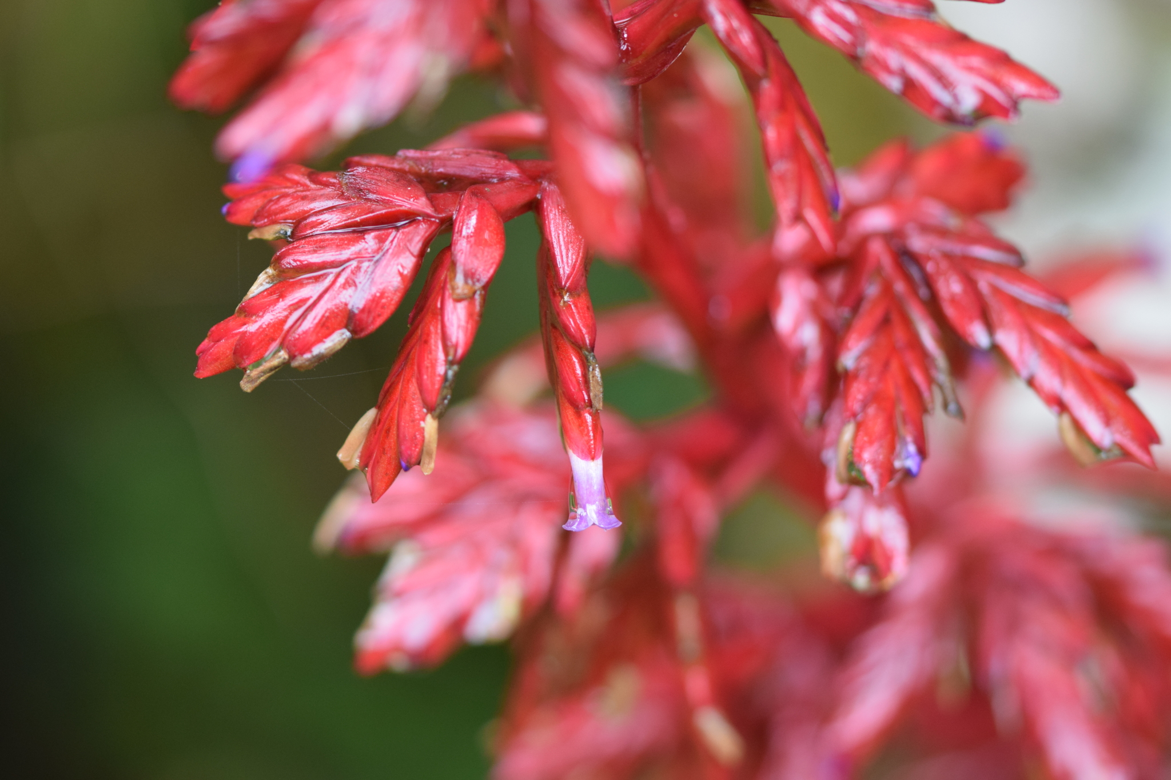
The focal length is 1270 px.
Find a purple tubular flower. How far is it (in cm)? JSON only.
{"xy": [589, 497], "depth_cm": 21.1}
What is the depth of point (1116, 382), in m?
0.24
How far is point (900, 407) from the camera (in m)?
0.24
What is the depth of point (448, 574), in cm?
29.6
